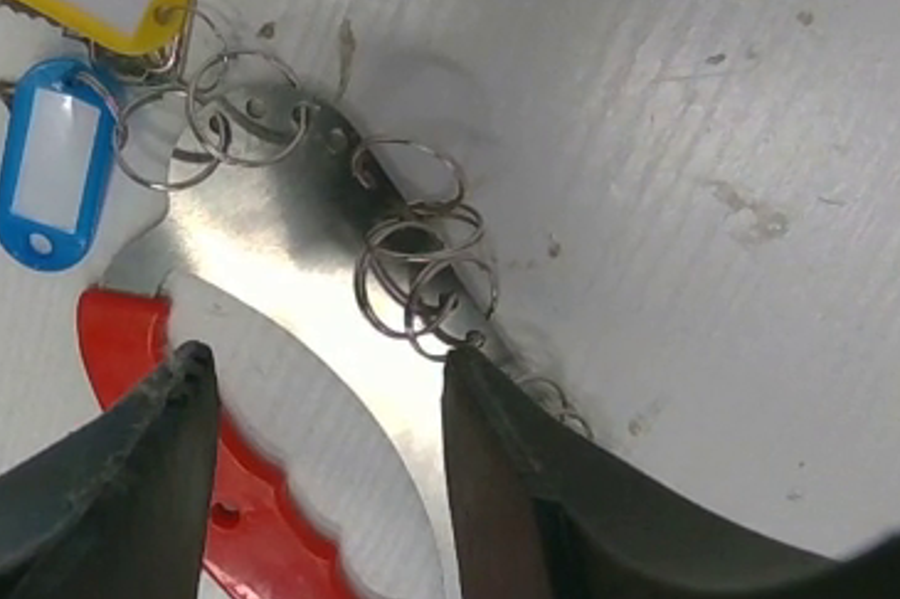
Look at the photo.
Centring the blue tag horizontally in the frame: does it need to travel right or left? -> Right
Given a 5 cm finger opening, is the blue tag narrow enough? Yes or no? -> Yes
